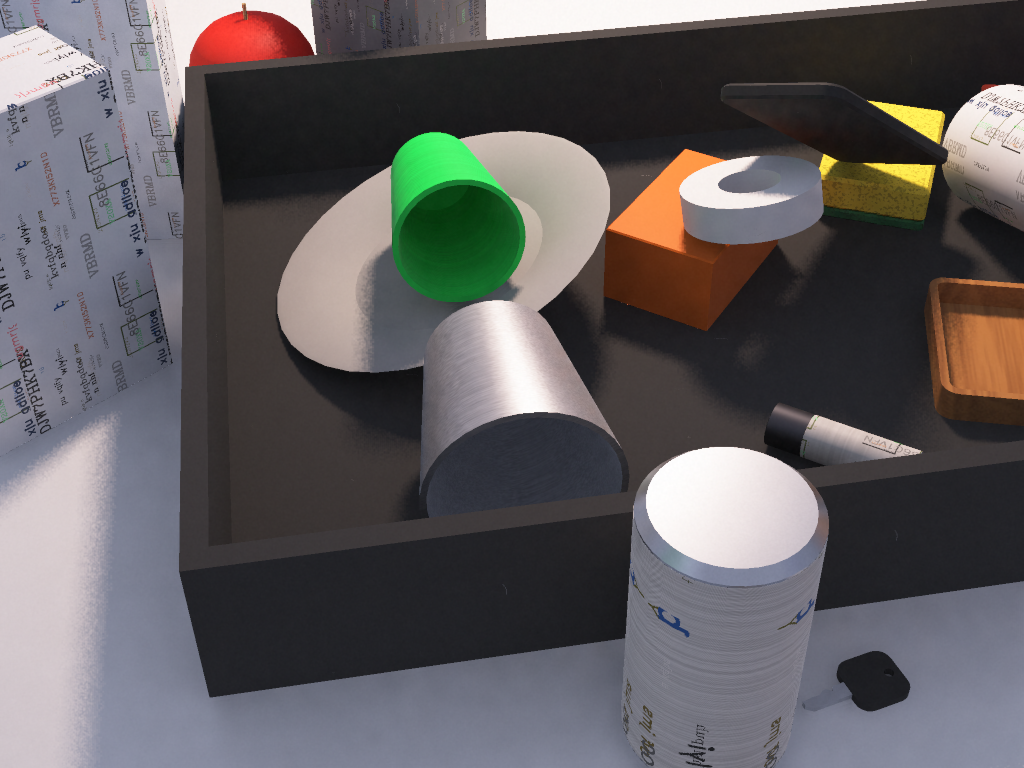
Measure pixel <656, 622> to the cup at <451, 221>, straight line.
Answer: 34.6cm
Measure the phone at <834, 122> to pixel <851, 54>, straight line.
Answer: 17.9cm
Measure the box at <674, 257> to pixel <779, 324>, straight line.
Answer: 7.0cm
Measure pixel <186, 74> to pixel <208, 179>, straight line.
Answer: 9.9cm
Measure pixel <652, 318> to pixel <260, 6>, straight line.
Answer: 46.9cm
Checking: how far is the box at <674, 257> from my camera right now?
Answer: 72.7cm
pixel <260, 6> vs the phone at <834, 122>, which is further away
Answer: pixel <260, 6>
